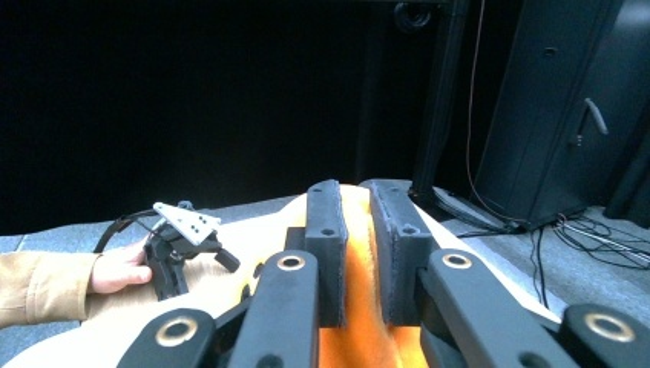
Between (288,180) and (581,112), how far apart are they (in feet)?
4.220

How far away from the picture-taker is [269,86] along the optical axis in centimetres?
137.3

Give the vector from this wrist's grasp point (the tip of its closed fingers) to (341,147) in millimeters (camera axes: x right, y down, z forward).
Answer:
(75, -185, 1561)

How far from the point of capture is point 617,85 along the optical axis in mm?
1385

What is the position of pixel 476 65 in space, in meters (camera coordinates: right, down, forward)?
(0.705, -0.551, 1.542)

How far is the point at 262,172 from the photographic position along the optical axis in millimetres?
1546

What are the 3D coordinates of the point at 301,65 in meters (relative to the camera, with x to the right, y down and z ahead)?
(-0.097, -0.496, 1.392)

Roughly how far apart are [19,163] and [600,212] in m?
2.713

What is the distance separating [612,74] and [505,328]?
176.9 cm

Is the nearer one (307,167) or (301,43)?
(301,43)

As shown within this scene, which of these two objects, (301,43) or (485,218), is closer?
(301,43)

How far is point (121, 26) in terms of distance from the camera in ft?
3.543

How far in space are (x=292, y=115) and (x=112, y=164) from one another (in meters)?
0.732

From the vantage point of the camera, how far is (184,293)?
428 millimetres

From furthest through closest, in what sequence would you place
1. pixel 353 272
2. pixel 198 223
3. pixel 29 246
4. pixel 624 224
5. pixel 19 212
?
pixel 624 224, pixel 29 246, pixel 19 212, pixel 198 223, pixel 353 272

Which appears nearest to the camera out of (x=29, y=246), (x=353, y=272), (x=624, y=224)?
(x=353, y=272)

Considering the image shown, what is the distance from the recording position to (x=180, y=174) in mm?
1382

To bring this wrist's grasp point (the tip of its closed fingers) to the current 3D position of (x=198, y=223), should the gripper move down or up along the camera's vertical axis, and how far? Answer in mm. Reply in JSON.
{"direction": "down", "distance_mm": 43}

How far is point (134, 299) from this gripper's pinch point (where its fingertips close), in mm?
479

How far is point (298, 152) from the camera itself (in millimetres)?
1577

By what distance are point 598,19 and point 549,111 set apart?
1.145 ft

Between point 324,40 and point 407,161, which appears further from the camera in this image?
point 407,161

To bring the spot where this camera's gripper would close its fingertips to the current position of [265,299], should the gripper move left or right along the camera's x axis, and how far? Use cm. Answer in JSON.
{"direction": "left", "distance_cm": 1.9}

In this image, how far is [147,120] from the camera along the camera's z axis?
1.235 m

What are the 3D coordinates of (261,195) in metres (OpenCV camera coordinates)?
(-0.302, 0.057, 1.601)

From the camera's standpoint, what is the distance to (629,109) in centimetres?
154.4

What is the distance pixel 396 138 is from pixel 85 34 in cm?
138.8
